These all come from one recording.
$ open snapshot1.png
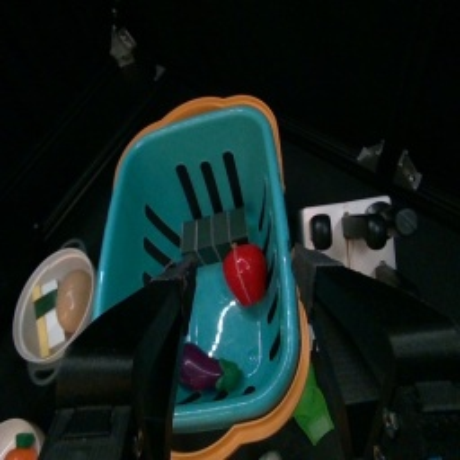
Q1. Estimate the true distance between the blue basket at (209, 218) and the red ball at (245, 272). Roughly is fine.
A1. 0.08 meters

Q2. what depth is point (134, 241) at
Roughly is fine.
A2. 0.32 meters

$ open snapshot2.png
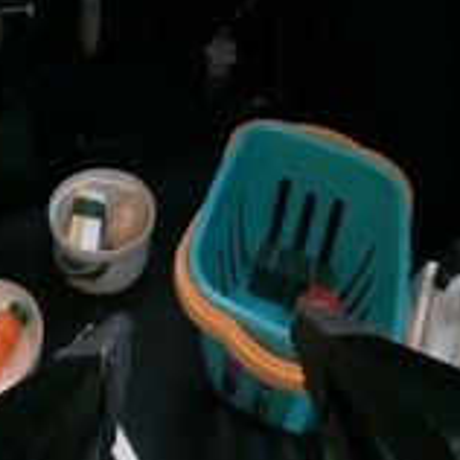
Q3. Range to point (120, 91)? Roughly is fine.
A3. 0.81 meters

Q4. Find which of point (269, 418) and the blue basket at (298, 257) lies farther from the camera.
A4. the blue basket at (298, 257)

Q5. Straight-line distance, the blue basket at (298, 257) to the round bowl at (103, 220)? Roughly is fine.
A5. 0.22 meters

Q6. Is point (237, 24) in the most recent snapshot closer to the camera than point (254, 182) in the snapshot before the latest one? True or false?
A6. false

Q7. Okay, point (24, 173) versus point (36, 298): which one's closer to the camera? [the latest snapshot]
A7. point (36, 298)

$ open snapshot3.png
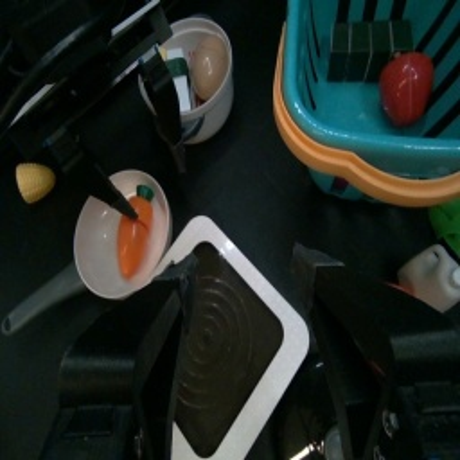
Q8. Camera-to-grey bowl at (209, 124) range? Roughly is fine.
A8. 0.34 meters

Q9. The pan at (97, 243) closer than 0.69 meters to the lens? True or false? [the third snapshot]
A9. true

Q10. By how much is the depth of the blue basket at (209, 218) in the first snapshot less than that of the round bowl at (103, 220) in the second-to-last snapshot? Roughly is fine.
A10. 0.14 meters

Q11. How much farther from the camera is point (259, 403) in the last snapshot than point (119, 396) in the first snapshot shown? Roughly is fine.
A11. 0.18 meters

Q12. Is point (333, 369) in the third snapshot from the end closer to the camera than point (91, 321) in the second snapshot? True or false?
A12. true

